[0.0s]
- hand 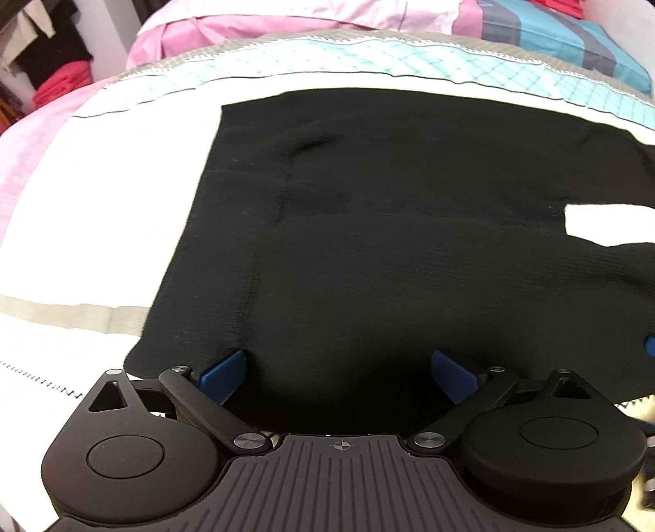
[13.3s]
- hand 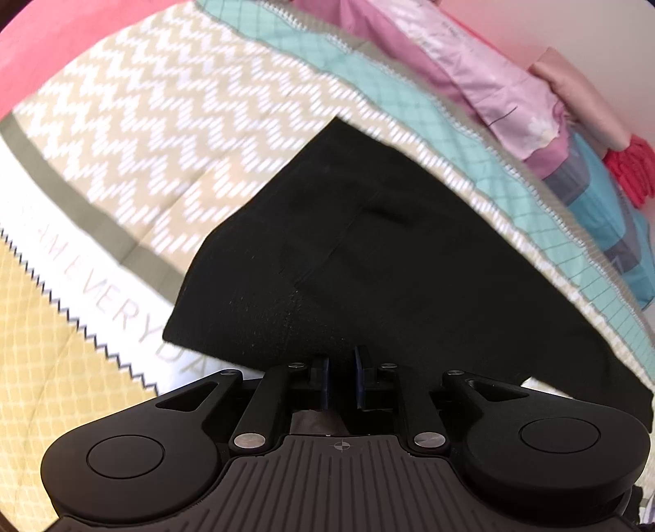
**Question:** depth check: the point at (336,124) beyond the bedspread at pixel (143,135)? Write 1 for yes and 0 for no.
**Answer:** 1

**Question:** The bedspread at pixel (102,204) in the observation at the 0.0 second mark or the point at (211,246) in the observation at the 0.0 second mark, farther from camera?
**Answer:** bedspread at pixel (102,204) in the observation at the 0.0 second mark

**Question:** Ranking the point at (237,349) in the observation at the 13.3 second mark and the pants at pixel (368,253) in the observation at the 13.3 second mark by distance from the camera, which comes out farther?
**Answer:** pants at pixel (368,253) in the observation at the 13.3 second mark

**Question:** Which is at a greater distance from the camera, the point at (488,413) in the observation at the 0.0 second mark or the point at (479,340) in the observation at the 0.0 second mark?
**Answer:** point at (479,340) in the observation at the 0.0 second mark

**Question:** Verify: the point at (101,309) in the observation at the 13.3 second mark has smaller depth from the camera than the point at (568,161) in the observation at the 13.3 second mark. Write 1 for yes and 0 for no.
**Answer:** 1

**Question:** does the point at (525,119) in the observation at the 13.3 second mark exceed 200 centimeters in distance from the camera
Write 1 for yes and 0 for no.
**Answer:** 0

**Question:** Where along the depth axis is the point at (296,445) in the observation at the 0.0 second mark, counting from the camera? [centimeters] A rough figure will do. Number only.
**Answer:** 6

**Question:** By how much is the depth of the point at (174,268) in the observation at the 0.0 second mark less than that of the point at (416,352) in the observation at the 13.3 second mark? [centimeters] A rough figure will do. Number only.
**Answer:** 4

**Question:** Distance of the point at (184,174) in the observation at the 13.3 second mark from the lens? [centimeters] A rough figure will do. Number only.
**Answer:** 21

